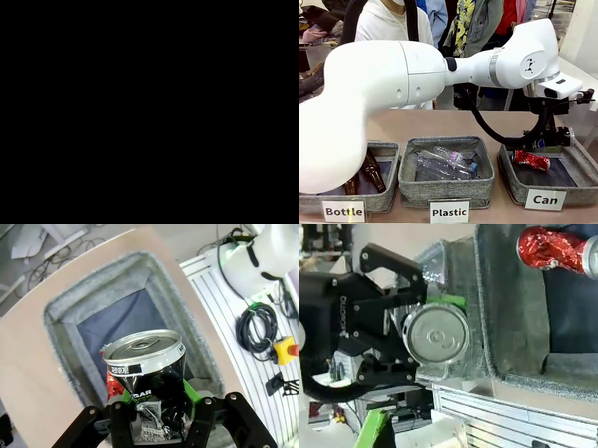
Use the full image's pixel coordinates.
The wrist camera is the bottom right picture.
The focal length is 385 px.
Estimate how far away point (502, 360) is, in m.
0.512
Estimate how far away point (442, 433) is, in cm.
108.6
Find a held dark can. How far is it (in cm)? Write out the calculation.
Pixel: (435, 338)
Edge pixels: (402, 335), (469, 335)
Span in the image = 469 − 402 = 67 px
True span ≈ 6.0 cm
Distance from the camera = focal length × true span ÷ span in the image = 385 × 6.0 ÷ 67 = 34.5 cm
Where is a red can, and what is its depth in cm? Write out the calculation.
Pixel: (565, 251)
Edge pixels: (564, 268), (570, 234)
Span in the image = √((570 − 564)² + (268 − 234)²) = 35 px
True span ≈ 4.1 cm
Distance from the camera = focal length × true span ÷ span in the image = 385 × 4.1 ÷ 35 = 45.1 cm
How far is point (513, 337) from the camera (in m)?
0.531
